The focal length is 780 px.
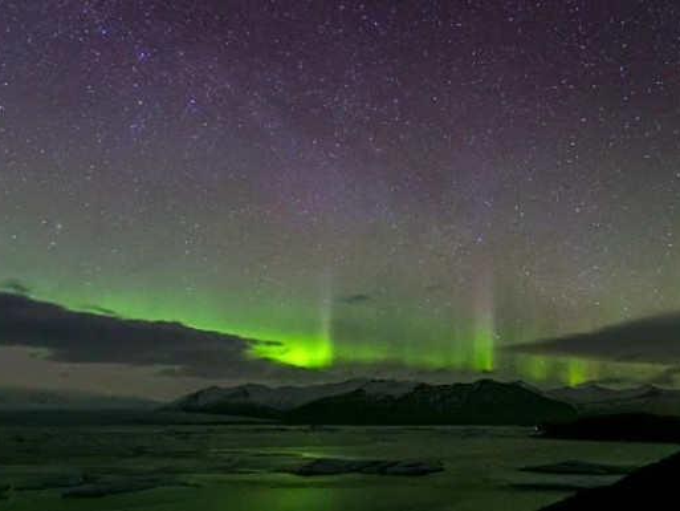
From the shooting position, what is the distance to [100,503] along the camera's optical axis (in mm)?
28851

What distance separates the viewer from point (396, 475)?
43029 mm

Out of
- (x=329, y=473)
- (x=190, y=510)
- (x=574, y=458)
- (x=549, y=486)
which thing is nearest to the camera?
(x=190, y=510)

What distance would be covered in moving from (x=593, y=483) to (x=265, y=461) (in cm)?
2694

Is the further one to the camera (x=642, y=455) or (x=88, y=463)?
(x=642, y=455)

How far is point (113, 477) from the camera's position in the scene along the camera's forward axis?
38683mm

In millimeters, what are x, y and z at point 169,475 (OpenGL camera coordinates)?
(-8809, -11358, -40304)

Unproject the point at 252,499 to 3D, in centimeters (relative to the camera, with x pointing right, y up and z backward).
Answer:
(-348, -971, -3111)

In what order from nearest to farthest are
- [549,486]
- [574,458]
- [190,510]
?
[190,510], [549,486], [574,458]

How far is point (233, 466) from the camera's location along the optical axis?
164 ft

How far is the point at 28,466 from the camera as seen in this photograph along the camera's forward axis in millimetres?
47597

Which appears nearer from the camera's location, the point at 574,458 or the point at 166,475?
the point at 166,475

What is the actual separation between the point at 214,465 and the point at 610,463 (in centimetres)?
2629

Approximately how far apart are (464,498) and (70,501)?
598 inches

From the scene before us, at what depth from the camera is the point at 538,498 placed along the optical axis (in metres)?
30.9

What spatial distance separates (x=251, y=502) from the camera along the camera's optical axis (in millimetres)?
30192

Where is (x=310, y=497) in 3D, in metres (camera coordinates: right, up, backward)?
(-1.21, -10.02, -32.51)

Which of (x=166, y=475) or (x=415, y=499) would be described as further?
(x=166, y=475)

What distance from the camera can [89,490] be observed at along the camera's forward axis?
3216cm

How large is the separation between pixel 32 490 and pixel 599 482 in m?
25.7

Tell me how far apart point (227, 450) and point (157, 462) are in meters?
20.1

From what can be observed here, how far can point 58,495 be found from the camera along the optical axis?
103 ft

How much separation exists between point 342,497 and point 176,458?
2787 centimetres
